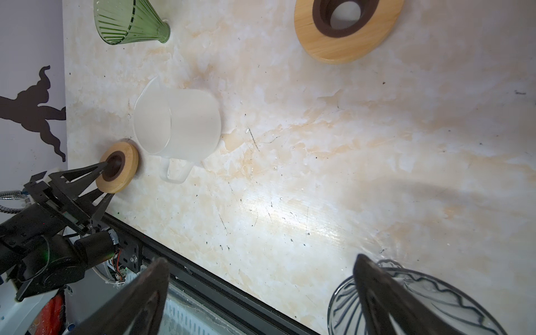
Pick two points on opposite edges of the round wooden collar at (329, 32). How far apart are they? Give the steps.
Actual size ≈ 8.9 cm
Edge pixels: (296, 32), (389, 32)
Apparent size = 389 - 296 = 93 px
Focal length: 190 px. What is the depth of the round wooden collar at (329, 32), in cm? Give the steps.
Depth = focal length × actual size / apparent size = 190 × 8.9 / 93 = 18.2 cm
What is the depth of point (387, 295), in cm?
7.0
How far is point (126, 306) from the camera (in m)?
0.067
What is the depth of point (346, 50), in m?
0.185
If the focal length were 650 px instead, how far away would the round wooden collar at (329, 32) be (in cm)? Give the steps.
Depth = focal length × actual size / apparent size = 650 × 8.9 / 93 = 62.2 cm
